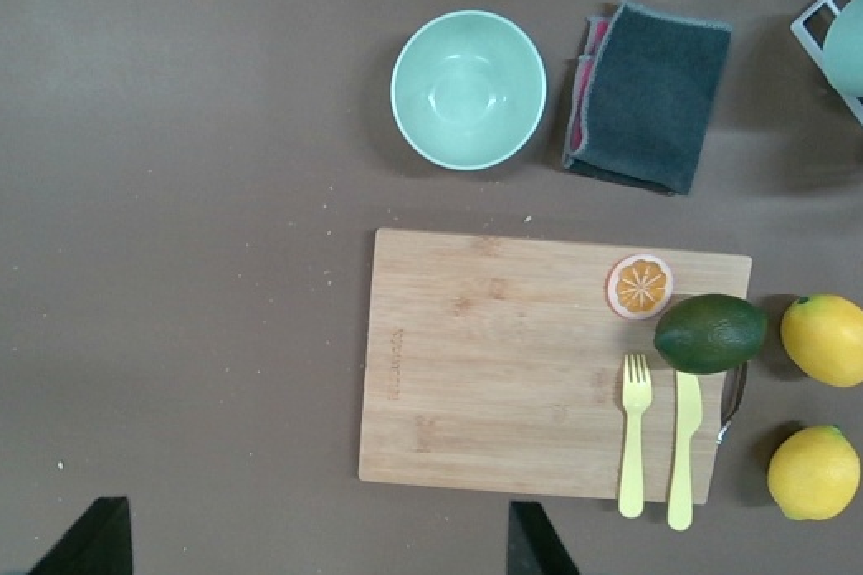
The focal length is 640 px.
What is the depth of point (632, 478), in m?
0.588
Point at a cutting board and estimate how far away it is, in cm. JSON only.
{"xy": [498, 342], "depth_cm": 57.3}
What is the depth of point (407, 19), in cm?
53.8
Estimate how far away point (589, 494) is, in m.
0.599
